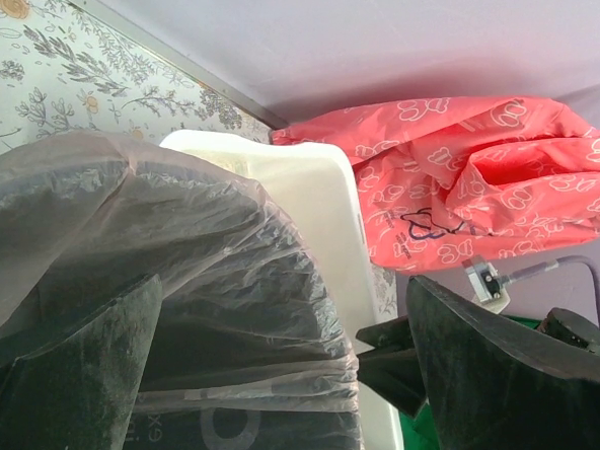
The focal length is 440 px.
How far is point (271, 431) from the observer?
24.7 cm

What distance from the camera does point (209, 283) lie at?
0.748 feet

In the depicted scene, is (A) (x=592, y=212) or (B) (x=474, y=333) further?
(A) (x=592, y=212)

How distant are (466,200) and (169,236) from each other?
0.542 meters

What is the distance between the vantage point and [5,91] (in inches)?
14.46

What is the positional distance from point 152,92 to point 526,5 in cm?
44.2

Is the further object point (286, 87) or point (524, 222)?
point (524, 222)

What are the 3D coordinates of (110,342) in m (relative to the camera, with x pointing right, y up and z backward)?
(-0.047, -0.029, -0.107)

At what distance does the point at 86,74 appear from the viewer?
17.10 inches

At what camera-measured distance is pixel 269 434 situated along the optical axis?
24.7cm

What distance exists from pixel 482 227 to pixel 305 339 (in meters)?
0.592

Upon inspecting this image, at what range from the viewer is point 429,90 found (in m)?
0.661

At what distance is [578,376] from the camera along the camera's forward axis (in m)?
0.066

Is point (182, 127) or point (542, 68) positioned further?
point (542, 68)

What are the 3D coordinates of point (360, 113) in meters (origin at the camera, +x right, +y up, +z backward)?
(0.085, 0.158, -0.617)

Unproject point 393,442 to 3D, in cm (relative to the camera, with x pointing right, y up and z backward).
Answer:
(11.6, -27.0, -54.2)

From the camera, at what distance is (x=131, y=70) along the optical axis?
481mm

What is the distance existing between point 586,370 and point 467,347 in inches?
1.27

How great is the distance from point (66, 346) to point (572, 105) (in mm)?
826

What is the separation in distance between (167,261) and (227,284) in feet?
0.111

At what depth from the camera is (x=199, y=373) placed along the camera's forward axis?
258 millimetres

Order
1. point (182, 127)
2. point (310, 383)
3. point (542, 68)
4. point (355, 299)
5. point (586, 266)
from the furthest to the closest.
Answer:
point (586, 266) > point (542, 68) > point (355, 299) > point (182, 127) > point (310, 383)

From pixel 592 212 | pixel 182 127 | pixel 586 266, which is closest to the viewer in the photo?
pixel 182 127
